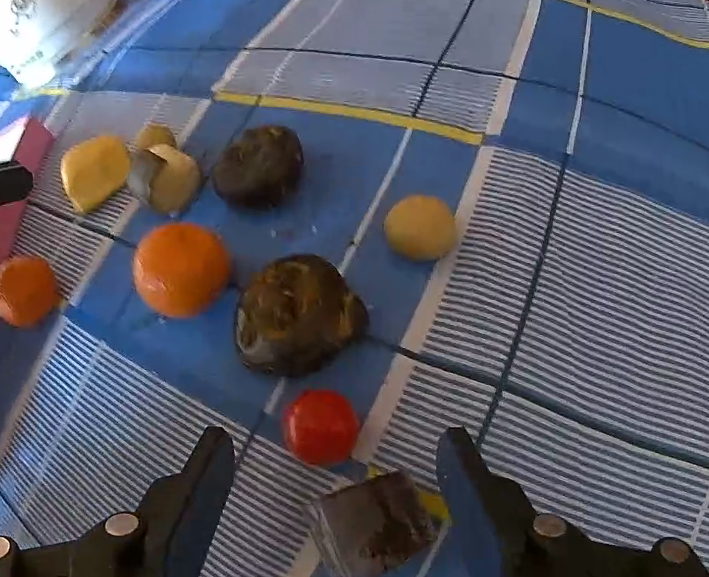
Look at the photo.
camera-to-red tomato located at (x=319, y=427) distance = 14.1 cm
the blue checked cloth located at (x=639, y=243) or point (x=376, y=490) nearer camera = Point (x=376, y=490)
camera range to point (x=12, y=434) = 18.0 cm
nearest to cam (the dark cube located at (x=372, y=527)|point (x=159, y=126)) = The dark cube located at (x=372, y=527)
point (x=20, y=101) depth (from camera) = 35.5 cm
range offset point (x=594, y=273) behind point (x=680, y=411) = 3.1 cm
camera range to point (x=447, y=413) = 15.2 cm
